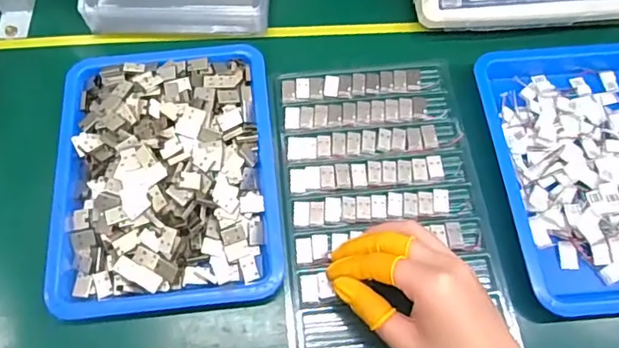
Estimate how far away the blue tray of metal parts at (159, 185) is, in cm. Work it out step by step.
Endpoints: (164, 51), (164, 312)
Real size ≈ 21.0 cm
Apparent size = 312 - 51 = 261 px
Focal length ≈ 530 px
Distance = focal length * real size / apparent size = 530 * 21.0 / 261 = 42.6 cm
